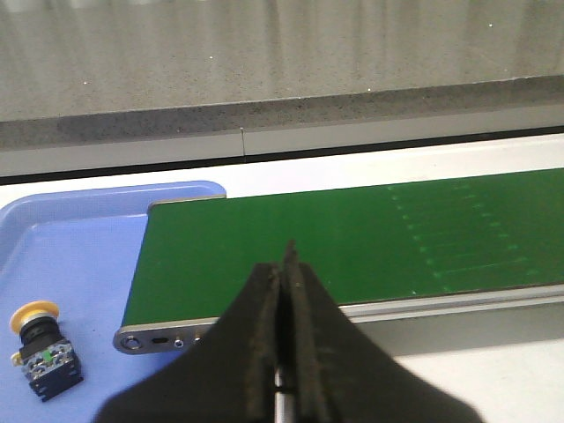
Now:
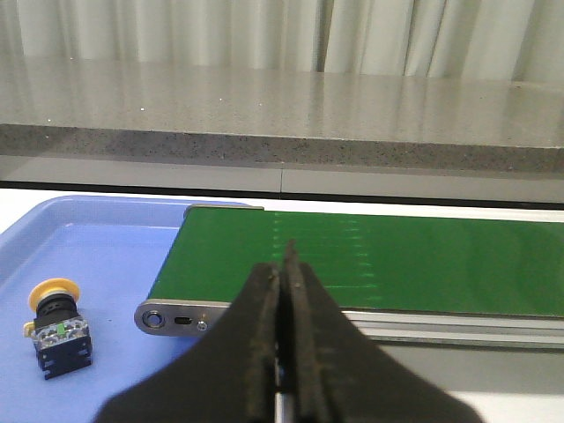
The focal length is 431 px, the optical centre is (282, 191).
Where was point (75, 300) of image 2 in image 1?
[55, 318]
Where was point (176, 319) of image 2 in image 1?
[153, 340]
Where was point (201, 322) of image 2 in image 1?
[177, 340]
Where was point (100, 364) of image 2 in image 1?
[91, 378]
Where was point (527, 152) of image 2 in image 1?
[484, 88]
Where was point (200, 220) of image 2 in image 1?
[164, 220]
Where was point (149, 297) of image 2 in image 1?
[124, 320]
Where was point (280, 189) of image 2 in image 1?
[244, 152]
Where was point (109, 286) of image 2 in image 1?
[87, 292]
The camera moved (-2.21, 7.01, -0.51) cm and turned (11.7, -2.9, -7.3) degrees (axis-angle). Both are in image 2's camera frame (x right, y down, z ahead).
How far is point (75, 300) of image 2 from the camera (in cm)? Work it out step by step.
Match in image 1: (55, 318)
Lens distortion: small
With the camera's turn undone = (55, 318) rotated by (-11.7, 2.9, 7.3) degrees = (45, 385)
Disparity in y = 385 − 300 = 85 px
Pixels from centre = 385 − 191 = 194 px
Depth = (focal length × move down − pixels from centre × move ahead) / disparity = (431 × 7.01 − 194 × (-0.51)) / 85 = (3021.31 − (-98.94)) / 85 = 3120.25 / 85 = 36.7 cm
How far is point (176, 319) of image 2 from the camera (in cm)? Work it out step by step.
Match in image 1: (153, 340)
Lens distortion: small
With the camera's turn undone = (153, 340) rotated by (-11.7, 2.9, 7.3) degrees = (140, 425)
Disparity in y = 425 − 319 = 106 px
Pixels from centre = 425 − 191 = 234 px
Depth = (focal length × move down − pixels from centre × move ahead) / disparity = (431 × 7.01 − 234 × (-0.51)) / 106 = (3021.31 − (-119.34)) / 106 = 3140.65 / 106 = 29.6 cm
